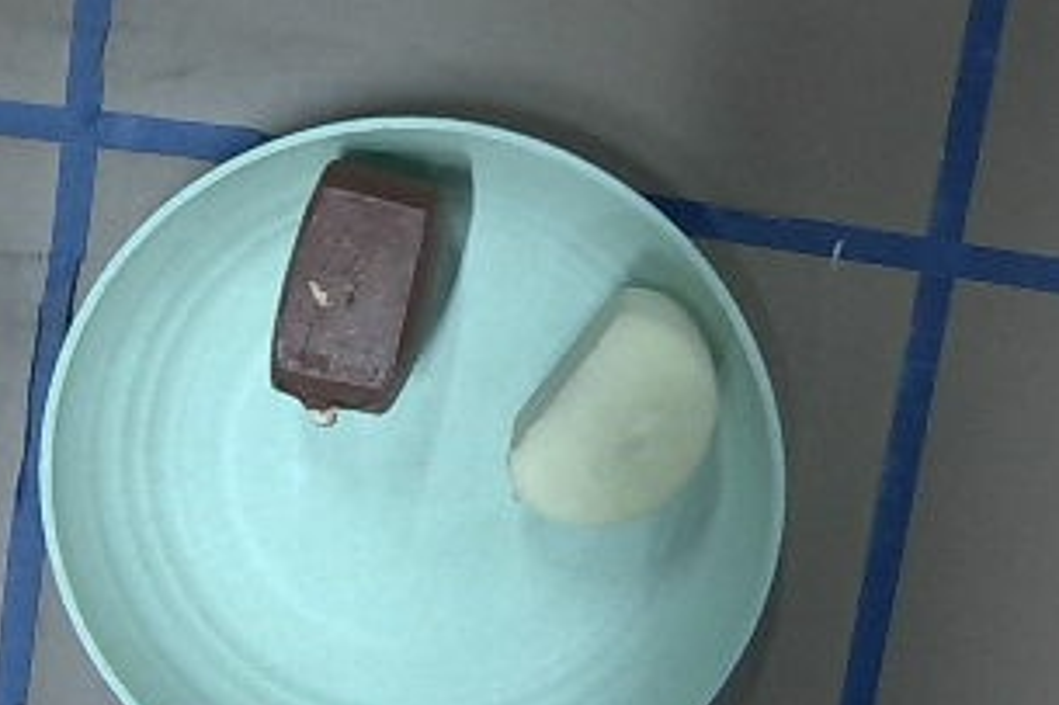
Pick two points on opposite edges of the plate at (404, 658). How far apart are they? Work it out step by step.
True size ≈ 19.8 cm
Edge pixels: (43, 479), (782, 479)
Size in pixels = 782 − 43 = 739 px
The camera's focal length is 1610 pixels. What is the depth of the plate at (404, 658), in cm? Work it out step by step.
Depth = focal length × true size ÷ size in pixels = 1610 × 19.8 ÷ 739 = 43.1 cm
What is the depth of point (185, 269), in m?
0.44
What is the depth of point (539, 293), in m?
0.45
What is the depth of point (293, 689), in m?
0.46
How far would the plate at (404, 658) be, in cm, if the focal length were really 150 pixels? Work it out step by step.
Depth = focal length × true size ÷ size in pixels = 150 × 19.8 ÷ 739 = 4.0 cm
